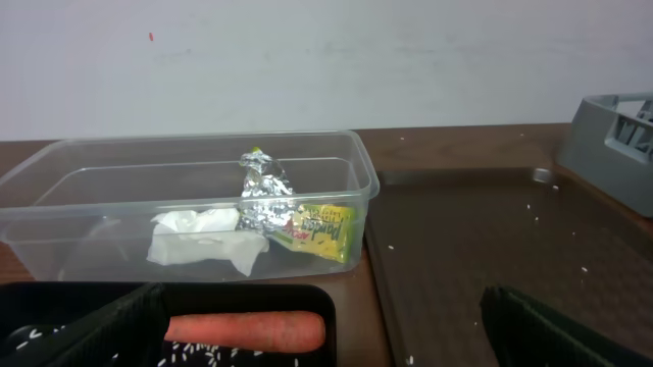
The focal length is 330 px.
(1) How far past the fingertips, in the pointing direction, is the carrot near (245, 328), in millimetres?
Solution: approx. 102 mm
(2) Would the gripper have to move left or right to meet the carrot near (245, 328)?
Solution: left
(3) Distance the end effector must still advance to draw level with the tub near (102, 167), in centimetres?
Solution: approx. 26 cm
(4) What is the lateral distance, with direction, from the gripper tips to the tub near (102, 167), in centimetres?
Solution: 25 cm to the left
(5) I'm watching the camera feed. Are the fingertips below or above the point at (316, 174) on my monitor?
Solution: below
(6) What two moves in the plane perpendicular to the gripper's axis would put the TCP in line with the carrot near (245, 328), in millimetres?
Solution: 62 mm to the left, then 133 mm down
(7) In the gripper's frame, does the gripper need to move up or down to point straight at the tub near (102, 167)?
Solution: down
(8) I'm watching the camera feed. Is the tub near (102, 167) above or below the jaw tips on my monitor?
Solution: above
